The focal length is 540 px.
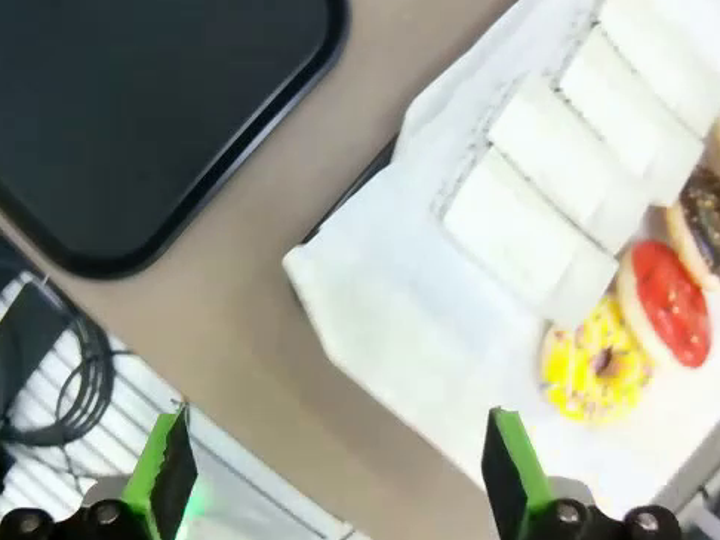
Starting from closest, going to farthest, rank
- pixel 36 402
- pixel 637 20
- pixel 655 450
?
pixel 637 20 < pixel 655 450 < pixel 36 402

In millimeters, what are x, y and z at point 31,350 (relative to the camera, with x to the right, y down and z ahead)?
(-324, 81, 458)

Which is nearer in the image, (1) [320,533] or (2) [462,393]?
(2) [462,393]

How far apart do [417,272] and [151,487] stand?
0.24 m

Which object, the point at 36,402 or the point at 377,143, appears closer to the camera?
the point at 377,143

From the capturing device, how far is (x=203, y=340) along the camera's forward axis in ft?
1.10

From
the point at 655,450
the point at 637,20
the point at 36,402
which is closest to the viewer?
the point at 637,20

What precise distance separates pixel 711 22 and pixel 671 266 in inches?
7.62

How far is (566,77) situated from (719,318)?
0.728 feet

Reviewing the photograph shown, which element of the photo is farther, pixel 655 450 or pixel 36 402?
pixel 36 402

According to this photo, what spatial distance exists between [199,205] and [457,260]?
0.16 m

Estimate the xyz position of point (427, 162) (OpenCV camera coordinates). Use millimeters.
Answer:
(36, -57, 283)

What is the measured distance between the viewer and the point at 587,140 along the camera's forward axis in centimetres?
28.4

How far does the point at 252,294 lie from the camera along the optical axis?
13.12 inches

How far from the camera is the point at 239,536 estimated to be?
1.719ft

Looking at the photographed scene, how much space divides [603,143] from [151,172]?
272 mm

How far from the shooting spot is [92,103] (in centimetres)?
30.0

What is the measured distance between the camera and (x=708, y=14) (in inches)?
12.16

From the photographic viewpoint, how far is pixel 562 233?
0.956ft

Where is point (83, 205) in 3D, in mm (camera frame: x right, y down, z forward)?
(-175, -41, 308)

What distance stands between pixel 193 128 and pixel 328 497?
0.27 metres

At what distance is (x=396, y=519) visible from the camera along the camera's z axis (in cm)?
37.3

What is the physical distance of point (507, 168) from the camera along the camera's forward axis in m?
0.28
